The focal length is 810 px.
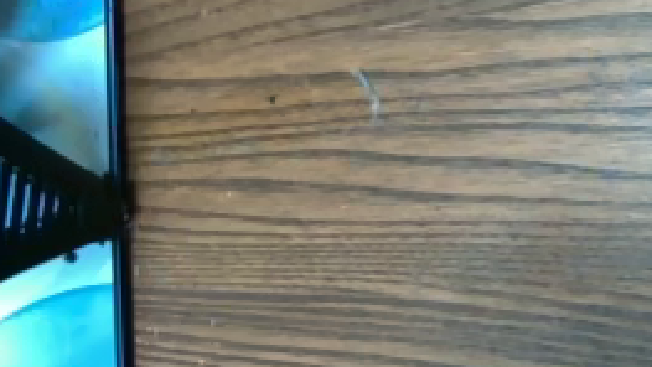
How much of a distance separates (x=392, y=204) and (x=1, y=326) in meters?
0.143

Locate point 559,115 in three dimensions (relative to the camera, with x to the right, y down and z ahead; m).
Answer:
(0.057, -0.017, 0.190)

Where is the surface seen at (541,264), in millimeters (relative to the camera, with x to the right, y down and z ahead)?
(54, 20, 195)

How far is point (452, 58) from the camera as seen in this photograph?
20.5 centimetres

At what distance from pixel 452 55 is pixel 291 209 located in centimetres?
6.7

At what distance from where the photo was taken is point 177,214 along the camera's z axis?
263mm

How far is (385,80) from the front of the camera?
21.7cm

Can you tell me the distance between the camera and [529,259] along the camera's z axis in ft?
0.646

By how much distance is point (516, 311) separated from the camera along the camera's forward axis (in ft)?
0.654

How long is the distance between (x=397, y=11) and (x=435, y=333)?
8.7 centimetres

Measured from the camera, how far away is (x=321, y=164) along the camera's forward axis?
9.07 inches

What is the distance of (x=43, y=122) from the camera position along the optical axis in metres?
0.271

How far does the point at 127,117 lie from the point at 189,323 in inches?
2.76

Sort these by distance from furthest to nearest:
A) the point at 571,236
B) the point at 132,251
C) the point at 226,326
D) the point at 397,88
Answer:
the point at 132,251 > the point at 226,326 > the point at 397,88 > the point at 571,236

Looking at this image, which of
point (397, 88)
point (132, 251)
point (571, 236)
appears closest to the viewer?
point (571, 236)

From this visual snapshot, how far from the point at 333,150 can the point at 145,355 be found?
102mm

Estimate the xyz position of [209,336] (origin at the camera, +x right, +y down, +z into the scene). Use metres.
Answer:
(-0.035, 0.048, 0.258)

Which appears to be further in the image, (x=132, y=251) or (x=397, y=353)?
(x=132, y=251)

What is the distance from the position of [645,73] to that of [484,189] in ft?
0.162

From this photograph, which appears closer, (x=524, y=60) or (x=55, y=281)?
(x=524, y=60)

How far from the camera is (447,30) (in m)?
0.205

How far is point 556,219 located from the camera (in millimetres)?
192
